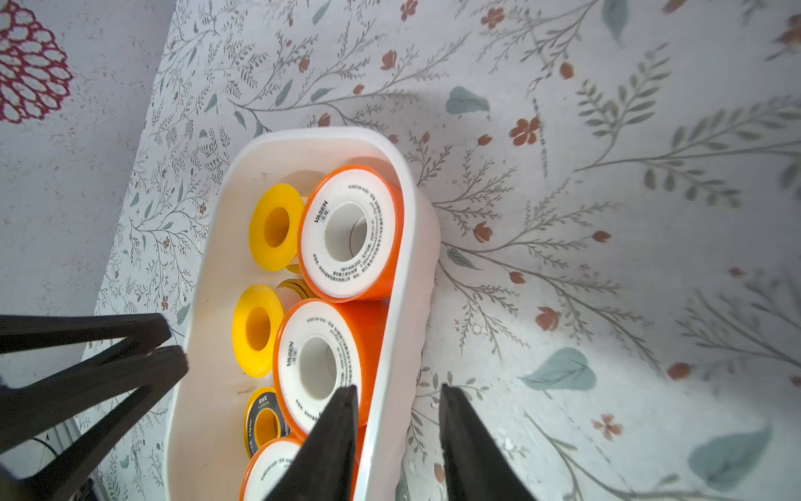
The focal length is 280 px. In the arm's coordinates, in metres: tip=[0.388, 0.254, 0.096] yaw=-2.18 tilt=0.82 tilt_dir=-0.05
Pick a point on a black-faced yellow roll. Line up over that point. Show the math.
Black-faced yellow roll: at (265, 425)
Going straight down, the gripper lands at: (468, 364)
Gap right in the picture ~ -0.156 m
Gap up in the picture ~ -0.053 m
Picture right, in the arm's axes = (cos(yaw), sin(yaw)) = (cos(-2.18), sin(-2.18)) = (-0.572, -0.820)
Picture up, in the arm's axes = (-sin(yaw), cos(yaw)) = (0.820, -0.572)
Move = gap right * picture right + gap up * picture up = -0.156 * (-0.572, -0.820) + (-0.053) * (0.820, -0.572) = (0.046, 0.158) m
New position = tip + move = (0.388, 0.254) + (0.046, 0.158) = (0.434, 0.412) m
Distance to move = sqrt(0.046**2 + 0.158**2) = 0.165 m
Lined up before the move (within 0.02 m)? 0.165 >= 0.02, so no
